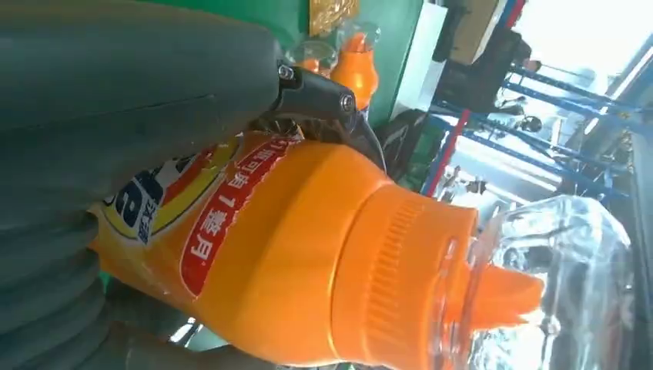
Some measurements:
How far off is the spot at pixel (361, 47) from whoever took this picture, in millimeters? 453
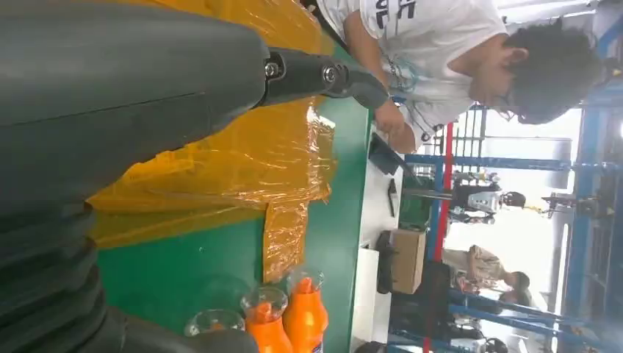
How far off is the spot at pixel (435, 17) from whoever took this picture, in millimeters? 696
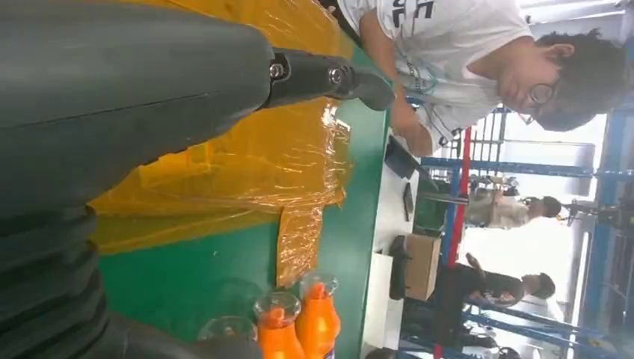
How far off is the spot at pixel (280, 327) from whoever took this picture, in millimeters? 386
